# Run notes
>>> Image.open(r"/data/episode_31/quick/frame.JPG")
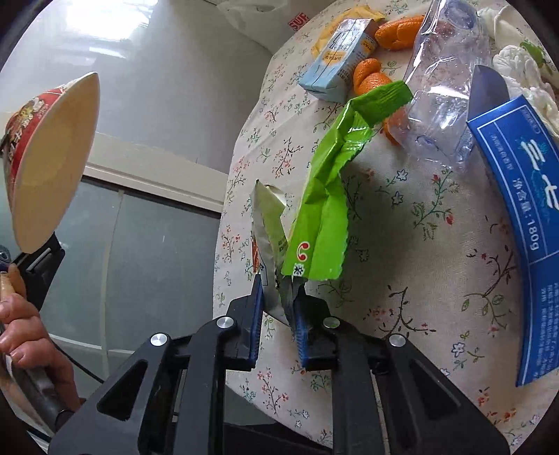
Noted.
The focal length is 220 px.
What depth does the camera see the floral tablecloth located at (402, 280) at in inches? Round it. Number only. 5
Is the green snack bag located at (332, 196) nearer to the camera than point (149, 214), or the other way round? green snack bag located at (332, 196)
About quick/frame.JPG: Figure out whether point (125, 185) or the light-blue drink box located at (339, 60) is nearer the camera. light-blue drink box located at (339, 60)
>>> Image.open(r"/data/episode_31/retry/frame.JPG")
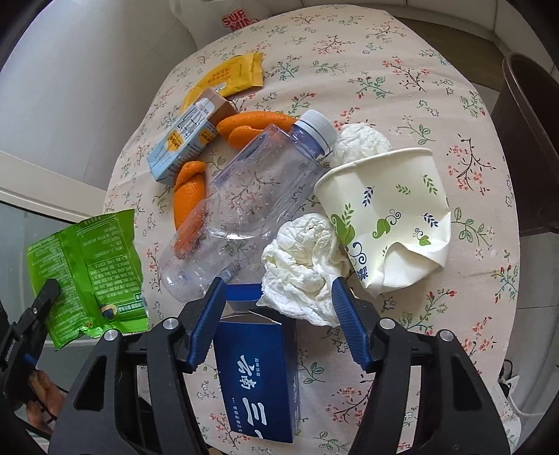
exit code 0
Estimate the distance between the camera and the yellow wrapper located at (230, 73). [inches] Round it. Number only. 9
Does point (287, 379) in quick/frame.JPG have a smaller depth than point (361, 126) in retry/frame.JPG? No
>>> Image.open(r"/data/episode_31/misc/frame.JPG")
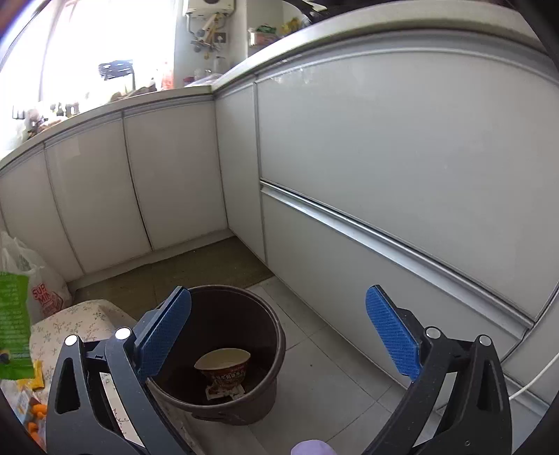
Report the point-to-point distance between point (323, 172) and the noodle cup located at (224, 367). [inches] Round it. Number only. 20
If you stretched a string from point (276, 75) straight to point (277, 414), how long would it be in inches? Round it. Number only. 33
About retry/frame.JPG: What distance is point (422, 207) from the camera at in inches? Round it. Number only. 4
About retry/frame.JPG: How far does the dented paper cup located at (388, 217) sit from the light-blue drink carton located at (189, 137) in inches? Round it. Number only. 8
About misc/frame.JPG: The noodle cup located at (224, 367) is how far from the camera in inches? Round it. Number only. 17
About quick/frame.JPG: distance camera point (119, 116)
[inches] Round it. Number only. 14
